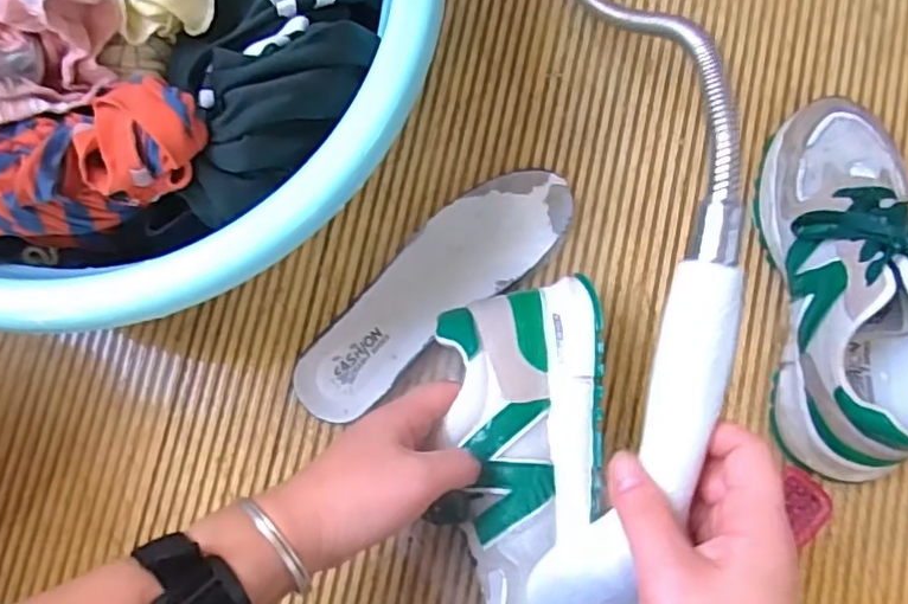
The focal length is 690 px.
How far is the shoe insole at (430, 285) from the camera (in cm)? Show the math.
Endpoints: (298, 401), (560, 177)
Real size ≈ 24.1 cm
Size in pixels = √((560 - 298)² + (401 - 177)²) = 345 px
Depth = focal length × real size / size in pixels = 690 × 24.1 / 345 = 48.2 cm
